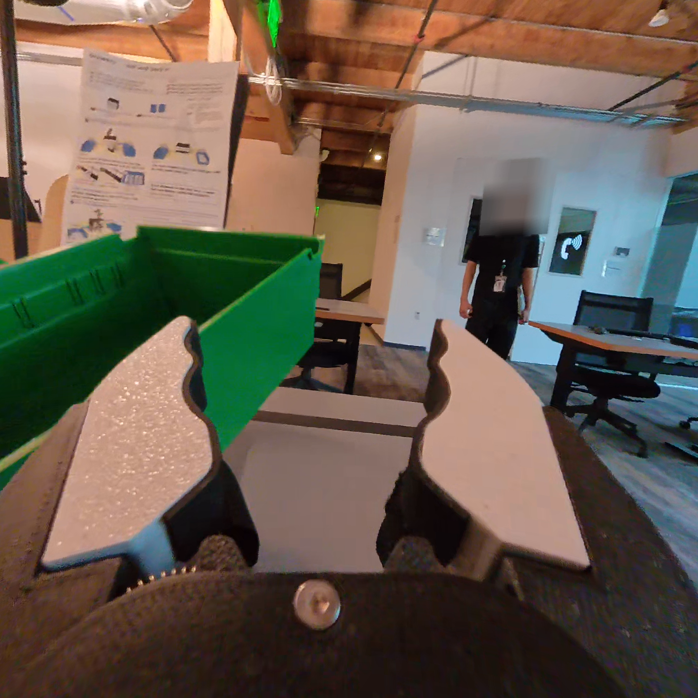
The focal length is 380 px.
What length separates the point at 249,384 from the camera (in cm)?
24.2

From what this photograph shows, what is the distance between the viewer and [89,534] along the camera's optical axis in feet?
0.192

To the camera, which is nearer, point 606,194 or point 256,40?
point 256,40

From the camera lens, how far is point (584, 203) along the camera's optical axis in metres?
4.863

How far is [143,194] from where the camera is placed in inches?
24.81

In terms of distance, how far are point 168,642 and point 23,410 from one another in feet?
1.102

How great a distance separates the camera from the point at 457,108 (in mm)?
4467

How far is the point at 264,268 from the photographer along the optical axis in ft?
1.157

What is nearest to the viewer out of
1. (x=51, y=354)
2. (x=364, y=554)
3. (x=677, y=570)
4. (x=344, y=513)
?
(x=677, y=570)

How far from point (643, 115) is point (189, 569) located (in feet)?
19.635

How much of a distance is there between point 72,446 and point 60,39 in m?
6.099

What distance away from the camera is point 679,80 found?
4417mm

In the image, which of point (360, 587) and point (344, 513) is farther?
point (344, 513)

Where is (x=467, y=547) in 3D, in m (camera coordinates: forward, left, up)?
(0.068, -0.020, -0.034)

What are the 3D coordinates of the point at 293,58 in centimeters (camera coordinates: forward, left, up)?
(466.4, 72.5, 365.0)

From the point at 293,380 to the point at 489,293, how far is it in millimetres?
1609

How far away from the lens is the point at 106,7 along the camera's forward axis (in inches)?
103.95
